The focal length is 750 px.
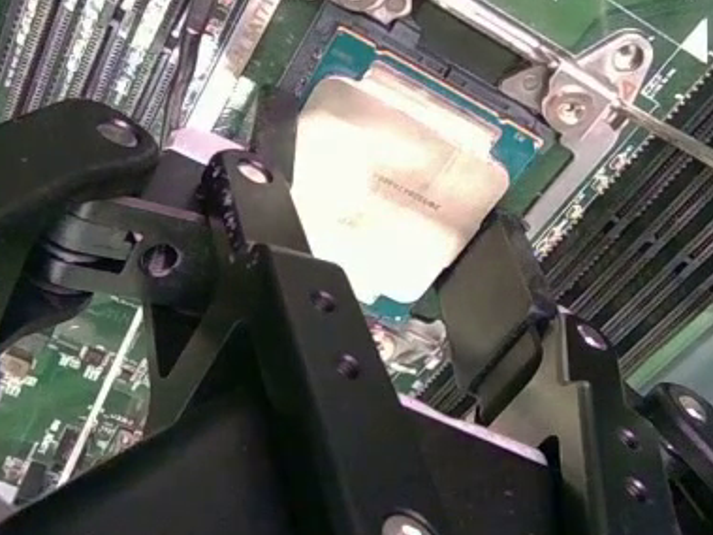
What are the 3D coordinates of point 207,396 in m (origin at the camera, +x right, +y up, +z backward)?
(-0.019, -0.016, -0.094)

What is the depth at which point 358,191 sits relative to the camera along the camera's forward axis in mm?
145

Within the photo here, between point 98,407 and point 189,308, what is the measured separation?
4.23 inches

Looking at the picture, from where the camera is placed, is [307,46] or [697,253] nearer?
[307,46]

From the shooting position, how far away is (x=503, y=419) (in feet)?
0.392

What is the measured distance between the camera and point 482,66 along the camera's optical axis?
0.465ft

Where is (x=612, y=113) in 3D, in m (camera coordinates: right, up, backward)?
(0.049, 0.030, -0.144)

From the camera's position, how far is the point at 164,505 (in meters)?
0.064

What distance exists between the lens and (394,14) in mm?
133

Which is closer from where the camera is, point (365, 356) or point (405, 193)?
point (365, 356)

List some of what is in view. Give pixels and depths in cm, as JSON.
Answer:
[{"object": "cpu", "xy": [394, 181], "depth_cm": 14.4}, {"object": "black-framed socket", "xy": [461, 89], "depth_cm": 14.0}]

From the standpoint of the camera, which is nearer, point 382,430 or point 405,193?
point 382,430

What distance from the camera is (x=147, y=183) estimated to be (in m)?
0.106

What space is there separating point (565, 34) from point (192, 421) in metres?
0.103

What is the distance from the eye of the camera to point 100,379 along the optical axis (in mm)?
194

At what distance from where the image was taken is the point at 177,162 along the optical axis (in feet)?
0.379

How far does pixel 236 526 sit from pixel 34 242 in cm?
5.0

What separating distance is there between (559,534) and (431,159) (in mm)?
77
